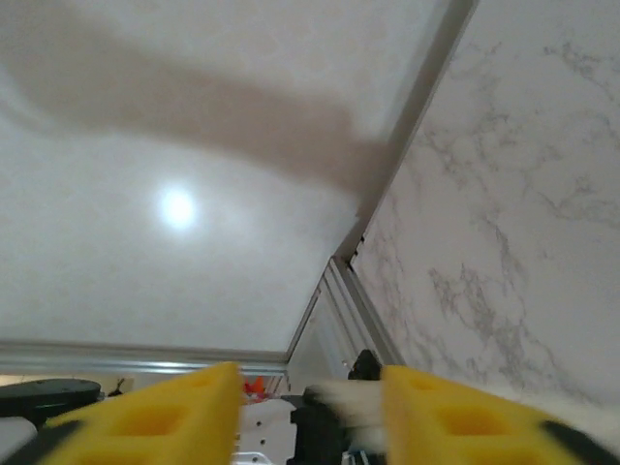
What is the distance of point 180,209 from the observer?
0.596m

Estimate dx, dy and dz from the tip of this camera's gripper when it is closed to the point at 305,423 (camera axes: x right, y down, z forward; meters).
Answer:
(-0.005, 0.168, 0.318)

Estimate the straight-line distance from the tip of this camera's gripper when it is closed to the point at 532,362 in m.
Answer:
0.316

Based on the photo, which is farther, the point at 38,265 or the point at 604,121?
the point at 38,265

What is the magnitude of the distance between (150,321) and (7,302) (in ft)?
0.720

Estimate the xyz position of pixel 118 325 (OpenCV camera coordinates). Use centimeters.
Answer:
(-34.8, 16.4, 68.9)

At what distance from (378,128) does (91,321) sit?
0.594 meters

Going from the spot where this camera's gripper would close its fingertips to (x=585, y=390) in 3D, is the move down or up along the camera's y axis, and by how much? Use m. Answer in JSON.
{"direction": "down", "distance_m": 0.083}

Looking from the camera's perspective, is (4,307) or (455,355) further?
(4,307)

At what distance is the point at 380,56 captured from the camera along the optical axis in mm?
550

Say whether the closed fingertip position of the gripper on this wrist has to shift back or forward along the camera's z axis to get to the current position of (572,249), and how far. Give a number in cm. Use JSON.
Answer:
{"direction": "forward", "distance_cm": 22.2}

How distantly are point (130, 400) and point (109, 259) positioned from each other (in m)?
0.612

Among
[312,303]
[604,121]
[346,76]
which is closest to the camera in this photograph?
[604,121]

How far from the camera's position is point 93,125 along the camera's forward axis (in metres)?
0.497

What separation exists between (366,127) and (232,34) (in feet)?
0.788

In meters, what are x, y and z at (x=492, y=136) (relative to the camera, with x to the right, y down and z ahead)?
(0.199, -0.109, 0.413)

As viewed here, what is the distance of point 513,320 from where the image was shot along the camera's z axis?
35.4 centimetres

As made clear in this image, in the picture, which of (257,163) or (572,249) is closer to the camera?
(572,249)

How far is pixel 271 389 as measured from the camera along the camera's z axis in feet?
3.030

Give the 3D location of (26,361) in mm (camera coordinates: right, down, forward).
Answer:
(-484, 216, 645)

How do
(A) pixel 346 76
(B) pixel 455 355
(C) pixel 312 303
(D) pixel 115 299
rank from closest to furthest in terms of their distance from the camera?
(B) pixel 455 355 → (A) pixel 346 76 → (D) pixel 115 299 → (C) pixel 312 303

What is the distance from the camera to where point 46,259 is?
58.1 centimetres

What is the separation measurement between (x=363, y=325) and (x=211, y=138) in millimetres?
360

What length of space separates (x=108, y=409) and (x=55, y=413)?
1.024ft

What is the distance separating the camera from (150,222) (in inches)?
23.41

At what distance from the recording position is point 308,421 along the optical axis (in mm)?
412

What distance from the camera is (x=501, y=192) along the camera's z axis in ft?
1.282
